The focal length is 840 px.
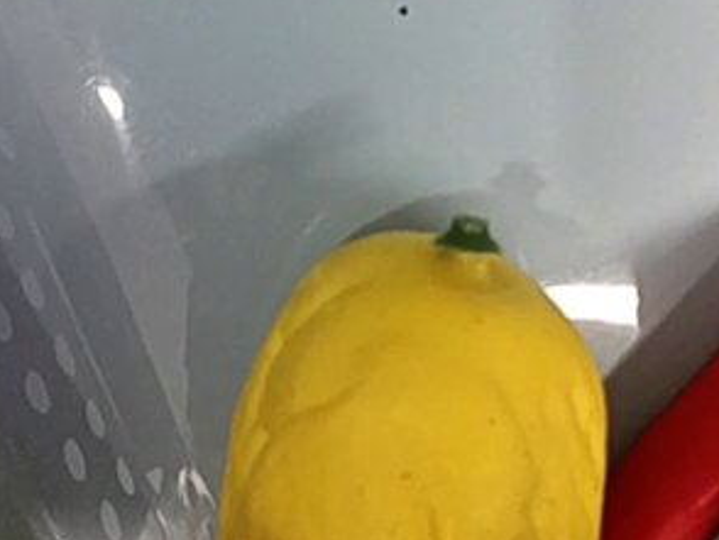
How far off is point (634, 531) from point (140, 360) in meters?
0.071

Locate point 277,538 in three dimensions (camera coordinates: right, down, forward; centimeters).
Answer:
(-0.8, 2.7, 8.0)

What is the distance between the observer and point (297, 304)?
0.090 metres

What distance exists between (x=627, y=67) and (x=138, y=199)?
0.216 ft

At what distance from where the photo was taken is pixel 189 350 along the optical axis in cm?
11.4

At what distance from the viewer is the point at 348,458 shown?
77 millimetres

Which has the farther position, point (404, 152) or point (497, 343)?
point (404, 152)

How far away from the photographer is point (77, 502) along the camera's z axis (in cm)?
12.1

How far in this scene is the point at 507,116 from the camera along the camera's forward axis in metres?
0.103

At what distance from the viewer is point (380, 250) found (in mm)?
90

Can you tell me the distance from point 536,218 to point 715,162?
0.025 meters

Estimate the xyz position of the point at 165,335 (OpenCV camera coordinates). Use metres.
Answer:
(-0.027, 0.009, 0.114)

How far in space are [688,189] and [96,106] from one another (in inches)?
3.10

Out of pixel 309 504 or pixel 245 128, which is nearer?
pixel 309 504

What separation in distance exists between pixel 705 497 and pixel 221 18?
0.285 ft

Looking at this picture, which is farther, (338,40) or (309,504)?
(338,40)

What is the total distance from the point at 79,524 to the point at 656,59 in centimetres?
10.7

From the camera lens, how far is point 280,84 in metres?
0.103

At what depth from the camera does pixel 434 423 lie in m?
0.077

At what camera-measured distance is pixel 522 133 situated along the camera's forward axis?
0.104 metres

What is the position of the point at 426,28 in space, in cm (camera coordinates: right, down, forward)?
(0.8, -3.0, 10.0)
